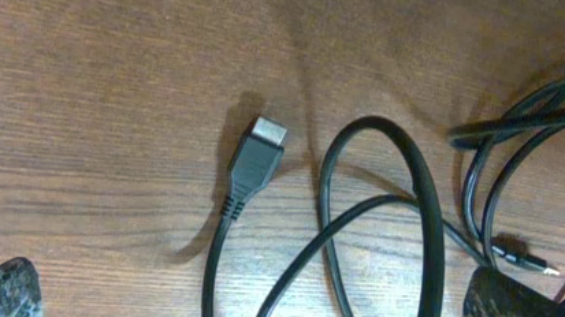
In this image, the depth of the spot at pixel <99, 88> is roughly 19 cm.
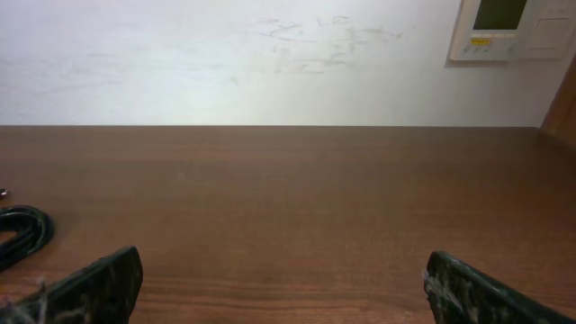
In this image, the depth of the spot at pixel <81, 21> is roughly 53 cm.
